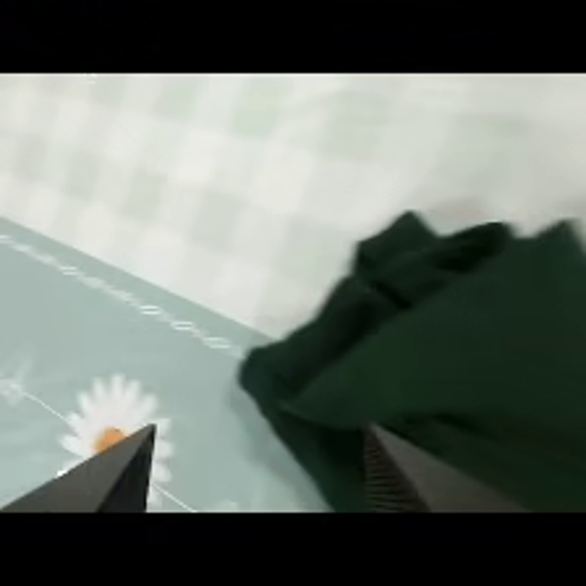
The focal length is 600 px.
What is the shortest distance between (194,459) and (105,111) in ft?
0.977

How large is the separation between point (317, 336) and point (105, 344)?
0.205m

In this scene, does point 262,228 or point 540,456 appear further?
point 262,228

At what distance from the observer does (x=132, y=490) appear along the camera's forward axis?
169mm

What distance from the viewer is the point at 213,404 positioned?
0.415 metres

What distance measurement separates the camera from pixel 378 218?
1.160ft

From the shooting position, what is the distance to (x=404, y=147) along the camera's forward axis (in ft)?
1.134

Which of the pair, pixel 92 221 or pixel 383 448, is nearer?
pixel 383 448

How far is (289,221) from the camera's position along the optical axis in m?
0.390

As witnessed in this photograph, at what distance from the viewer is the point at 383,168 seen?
1.158 feet

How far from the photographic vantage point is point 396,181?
1.140 ft

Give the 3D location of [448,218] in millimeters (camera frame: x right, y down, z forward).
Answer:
(107, -59, 329)

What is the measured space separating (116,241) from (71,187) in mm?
80

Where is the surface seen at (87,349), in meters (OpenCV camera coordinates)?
(-0.136, 0.019, 0.492)

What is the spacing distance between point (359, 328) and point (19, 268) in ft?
1.172

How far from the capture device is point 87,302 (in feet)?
1.629

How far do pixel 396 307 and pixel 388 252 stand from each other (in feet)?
0.112

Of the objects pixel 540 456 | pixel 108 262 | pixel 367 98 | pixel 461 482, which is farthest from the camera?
pixel 108 262

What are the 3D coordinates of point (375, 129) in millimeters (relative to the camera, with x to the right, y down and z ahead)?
(72, -117, 357)

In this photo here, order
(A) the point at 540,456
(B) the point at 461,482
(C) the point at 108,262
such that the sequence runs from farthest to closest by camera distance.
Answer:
(C) the point at 108,262, (A) the point at 540,456, (B) the point at 461,482

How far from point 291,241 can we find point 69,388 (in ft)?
0.779

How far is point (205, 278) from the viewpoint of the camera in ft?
1.406
